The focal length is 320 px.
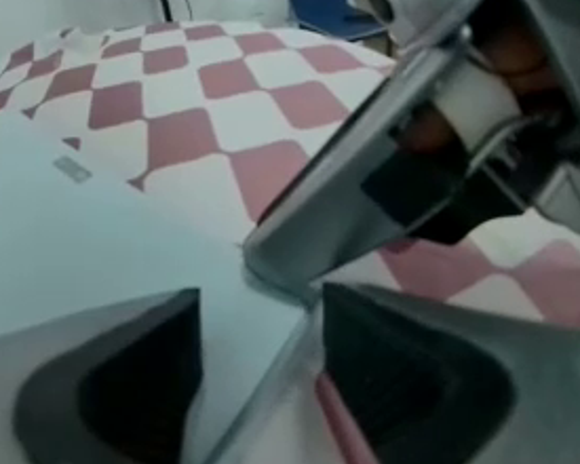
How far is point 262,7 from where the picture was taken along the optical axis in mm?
1519

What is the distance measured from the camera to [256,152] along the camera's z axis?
0.259 meters

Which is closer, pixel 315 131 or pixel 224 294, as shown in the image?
pixel 224 294

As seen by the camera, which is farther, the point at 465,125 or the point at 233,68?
the point at 233,68

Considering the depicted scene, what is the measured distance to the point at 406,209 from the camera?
10.8cm

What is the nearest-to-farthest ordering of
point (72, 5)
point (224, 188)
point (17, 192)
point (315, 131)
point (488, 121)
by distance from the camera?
point (488, 121) → point (17, 192) → point (224, 188) → point (315, 131) → point (72, 5)

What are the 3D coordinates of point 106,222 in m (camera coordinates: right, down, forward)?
(-0.092, -0.001, 0.148)

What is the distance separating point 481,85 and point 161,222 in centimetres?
14.7

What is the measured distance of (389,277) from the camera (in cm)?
19.3

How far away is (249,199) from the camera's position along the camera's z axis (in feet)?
0.759

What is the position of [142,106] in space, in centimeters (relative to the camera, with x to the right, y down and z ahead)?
(-16.0, -12.9, 30.0)

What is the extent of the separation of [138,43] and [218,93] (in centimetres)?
23.3

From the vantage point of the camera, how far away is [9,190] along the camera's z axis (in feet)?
0.505

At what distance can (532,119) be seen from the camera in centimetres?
9.5

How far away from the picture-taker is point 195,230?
0.149 m

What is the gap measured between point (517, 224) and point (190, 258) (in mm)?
223

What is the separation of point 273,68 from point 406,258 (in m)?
0.266

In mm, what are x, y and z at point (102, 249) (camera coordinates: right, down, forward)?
(-87, 12, 139)

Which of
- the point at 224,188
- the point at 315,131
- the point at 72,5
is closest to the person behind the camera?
the point at 224,188

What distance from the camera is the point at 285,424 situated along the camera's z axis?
0.155m

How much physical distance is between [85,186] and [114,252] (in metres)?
0.053

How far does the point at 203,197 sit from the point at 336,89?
18.7 cm

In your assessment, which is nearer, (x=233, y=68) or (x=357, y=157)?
(x=357, y=157)
